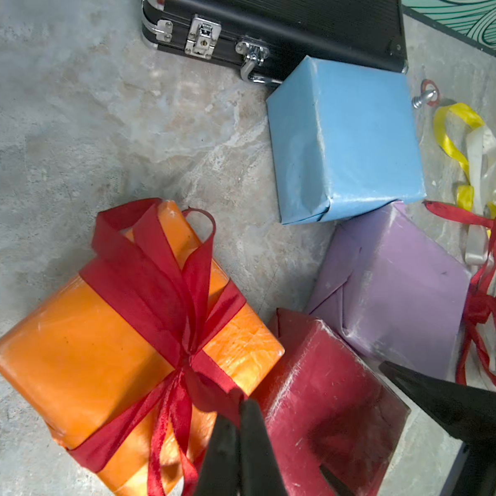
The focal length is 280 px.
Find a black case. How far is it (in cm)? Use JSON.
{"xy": [256, 34], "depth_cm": 26.3}
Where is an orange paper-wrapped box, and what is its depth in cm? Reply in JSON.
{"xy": [145, 351], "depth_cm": 17.9}
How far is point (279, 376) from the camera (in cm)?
22.1
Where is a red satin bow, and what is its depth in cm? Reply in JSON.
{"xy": [134, 274], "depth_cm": 17.6}
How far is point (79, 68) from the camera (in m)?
0.259
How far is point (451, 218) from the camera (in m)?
0.418
